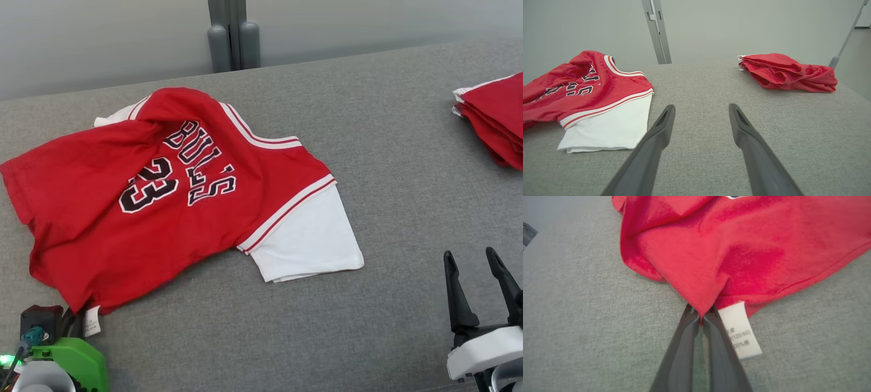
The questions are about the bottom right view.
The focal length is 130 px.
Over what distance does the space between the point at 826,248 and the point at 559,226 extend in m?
0.360

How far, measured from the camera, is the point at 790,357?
0.084 m

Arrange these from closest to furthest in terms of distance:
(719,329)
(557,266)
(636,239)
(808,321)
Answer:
1. (719,329)
2. (808,321)
3. (636,239)
4. (557,266)

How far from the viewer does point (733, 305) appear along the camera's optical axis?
0.097 metres

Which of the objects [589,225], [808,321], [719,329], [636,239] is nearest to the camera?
[719,329]

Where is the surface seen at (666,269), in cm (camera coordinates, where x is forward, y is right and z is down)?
(11.0, -2.5, -1.6)

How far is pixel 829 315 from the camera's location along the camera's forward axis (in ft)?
0.301

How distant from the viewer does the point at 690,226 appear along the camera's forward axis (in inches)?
5.50

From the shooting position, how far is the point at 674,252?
119mm

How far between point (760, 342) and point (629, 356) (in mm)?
92

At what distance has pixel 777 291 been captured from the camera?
10.2 cm

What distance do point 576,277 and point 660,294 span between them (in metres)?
0.100

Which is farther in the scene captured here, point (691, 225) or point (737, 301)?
point (691, 225)

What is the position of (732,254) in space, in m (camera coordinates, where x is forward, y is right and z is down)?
(0.109, 0.029, -0.028)

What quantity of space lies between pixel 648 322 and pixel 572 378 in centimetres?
6.8

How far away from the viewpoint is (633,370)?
90 mm

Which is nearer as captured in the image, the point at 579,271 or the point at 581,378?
the point at 581,378

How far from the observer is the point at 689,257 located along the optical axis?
0.117m

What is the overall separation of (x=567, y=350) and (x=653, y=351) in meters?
0.073

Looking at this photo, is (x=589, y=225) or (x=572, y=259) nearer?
(x=572, y=259)

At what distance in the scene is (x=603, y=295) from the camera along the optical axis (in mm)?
120

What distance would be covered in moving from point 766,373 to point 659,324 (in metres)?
0.080

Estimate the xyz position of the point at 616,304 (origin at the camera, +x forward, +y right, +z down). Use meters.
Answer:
(0.113, -0.069, 0.014)
